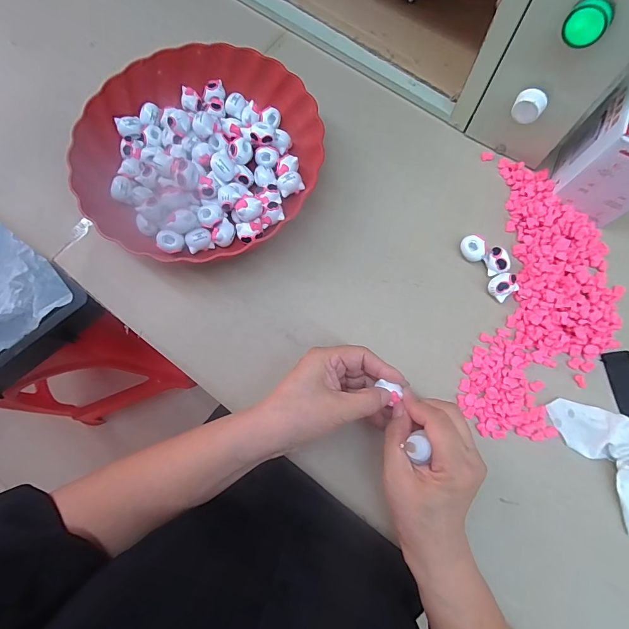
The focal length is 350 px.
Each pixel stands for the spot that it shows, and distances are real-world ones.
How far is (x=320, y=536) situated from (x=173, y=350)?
20.9 cm

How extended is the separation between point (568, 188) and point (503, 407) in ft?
0.725

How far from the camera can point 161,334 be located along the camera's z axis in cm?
33.7

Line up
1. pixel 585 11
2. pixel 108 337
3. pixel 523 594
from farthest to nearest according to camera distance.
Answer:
pixel 108 337, pixel 523 594, pixel 585 11

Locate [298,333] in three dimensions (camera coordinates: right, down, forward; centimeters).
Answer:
(-1.6, 1.9, 34.3)

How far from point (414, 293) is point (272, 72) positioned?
278mm

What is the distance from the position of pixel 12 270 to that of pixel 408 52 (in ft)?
2.289

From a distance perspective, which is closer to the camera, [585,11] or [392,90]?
[585,11]

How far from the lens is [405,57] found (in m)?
0.407

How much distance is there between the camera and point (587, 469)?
1.000 ft

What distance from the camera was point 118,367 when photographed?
2.683 feet

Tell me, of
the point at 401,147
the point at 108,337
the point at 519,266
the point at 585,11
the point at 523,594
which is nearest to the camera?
the point at 585,11

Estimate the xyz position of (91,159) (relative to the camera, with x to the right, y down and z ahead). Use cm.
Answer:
(-22.6, -15.7, 35.6)

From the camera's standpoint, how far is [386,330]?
0.343 metres

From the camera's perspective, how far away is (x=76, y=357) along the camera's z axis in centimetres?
69.5

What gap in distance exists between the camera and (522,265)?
1.154 ft

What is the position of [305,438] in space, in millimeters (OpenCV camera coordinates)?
(-7, 92, 261)

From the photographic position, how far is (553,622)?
0.282 meters

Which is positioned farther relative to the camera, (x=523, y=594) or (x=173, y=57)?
(x=173, y=57)

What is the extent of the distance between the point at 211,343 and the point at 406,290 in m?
0.200

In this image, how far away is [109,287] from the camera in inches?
13.76

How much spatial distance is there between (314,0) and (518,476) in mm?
574

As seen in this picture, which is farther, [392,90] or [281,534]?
[392,90]
